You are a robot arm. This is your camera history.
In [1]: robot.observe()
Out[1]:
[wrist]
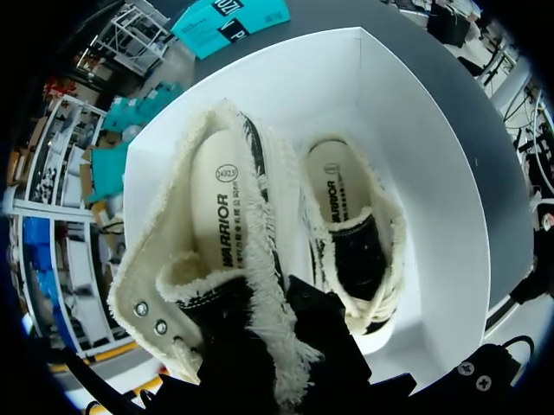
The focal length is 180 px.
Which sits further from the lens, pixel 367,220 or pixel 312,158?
Pixel 312,158
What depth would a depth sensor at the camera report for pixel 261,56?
Approximately 12.1 cm
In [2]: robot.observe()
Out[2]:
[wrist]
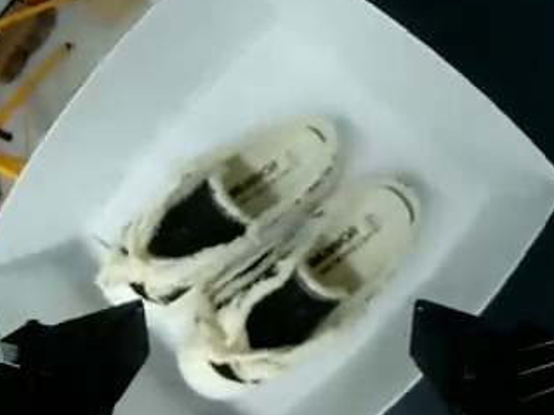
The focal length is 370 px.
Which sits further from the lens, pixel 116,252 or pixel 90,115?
Pixel 116,252
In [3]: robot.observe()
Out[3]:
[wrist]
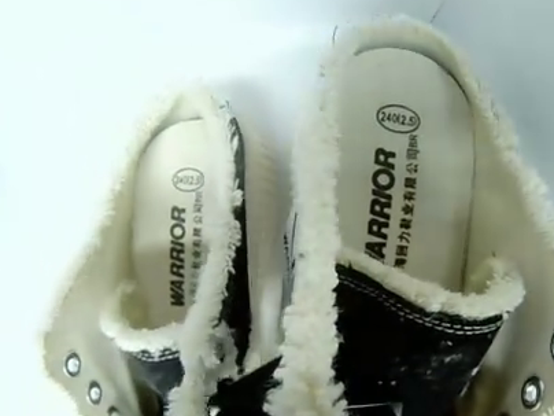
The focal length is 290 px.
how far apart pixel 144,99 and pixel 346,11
Approximately 13.8 cm
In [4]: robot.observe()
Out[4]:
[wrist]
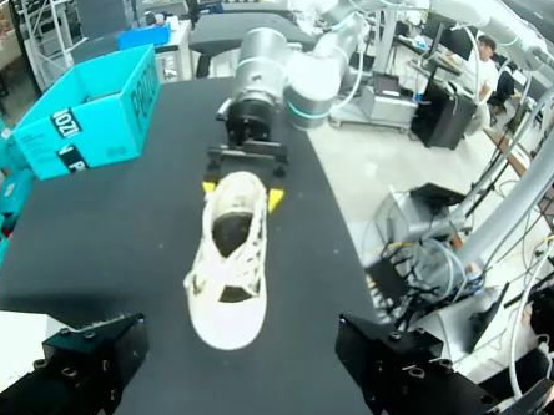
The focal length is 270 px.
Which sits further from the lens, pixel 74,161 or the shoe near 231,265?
Pixel 74,161
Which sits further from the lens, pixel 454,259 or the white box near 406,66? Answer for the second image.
Pixel 454,259
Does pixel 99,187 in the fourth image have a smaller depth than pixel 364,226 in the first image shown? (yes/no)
No
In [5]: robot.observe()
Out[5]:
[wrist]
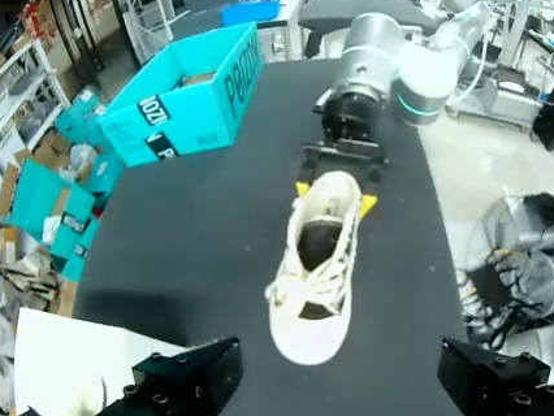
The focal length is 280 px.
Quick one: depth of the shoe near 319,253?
Approximately 30.7 cm
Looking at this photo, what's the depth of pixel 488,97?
Approximately 142.0 cm
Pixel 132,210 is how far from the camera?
Approximately 50.0 cm
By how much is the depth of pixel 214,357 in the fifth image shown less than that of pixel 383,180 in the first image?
12.4 cm
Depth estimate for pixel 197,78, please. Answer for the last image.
Approximately 78.0 cm
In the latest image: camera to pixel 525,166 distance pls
Approximately 130.4 cm
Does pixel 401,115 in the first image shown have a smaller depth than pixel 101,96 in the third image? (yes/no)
Yes
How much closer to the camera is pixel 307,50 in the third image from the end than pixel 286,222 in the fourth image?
27.7 cm
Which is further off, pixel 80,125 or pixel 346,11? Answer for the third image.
Pixel 80,125
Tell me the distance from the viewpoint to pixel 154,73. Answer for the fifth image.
Approximately 68.3 cm
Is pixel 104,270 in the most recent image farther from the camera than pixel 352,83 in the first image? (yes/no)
Yes
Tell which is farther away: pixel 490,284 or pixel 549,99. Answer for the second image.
Pixel 549,99
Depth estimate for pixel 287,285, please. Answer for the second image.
Approximately 26.9 cm
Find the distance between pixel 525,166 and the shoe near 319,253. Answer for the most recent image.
Approximately 194.2 cm
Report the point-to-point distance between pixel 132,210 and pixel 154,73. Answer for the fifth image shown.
Approximately 44.1 cm
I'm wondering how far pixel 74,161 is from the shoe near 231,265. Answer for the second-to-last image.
Approximately 44.4 cm
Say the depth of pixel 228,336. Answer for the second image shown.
Approximately 27.1 cm
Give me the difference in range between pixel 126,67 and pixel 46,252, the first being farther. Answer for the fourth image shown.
Approximately 31.9 cm
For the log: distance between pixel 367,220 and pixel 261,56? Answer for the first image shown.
Approximately 17.6 cm
